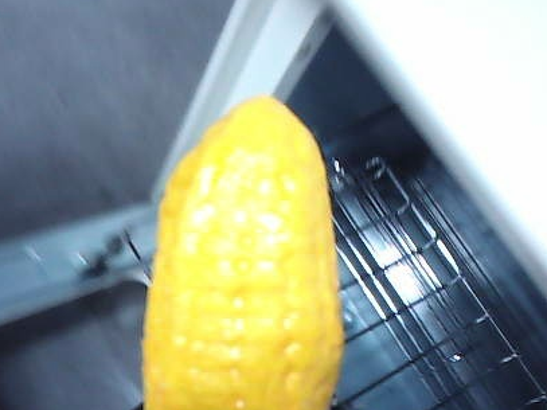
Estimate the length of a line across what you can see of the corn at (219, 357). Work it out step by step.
Actual size ≈ 3.4 cm
Edge pixels: (142, 356), (340, 360)
Apparent size = √((340 - 142)² + (360 - 356)²) = 198 px
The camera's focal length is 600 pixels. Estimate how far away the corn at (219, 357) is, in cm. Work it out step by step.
Distance = focal length · actual size / apparent size = 600 · 3.4 / 198 = 10.3 cm
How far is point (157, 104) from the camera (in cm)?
39.9
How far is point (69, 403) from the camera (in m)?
0.292
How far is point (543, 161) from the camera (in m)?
0.173
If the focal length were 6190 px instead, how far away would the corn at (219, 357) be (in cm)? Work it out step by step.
Distance = focal length · actual size / apparent size = 6190 · 3.4 / 198 = 106.3 cm
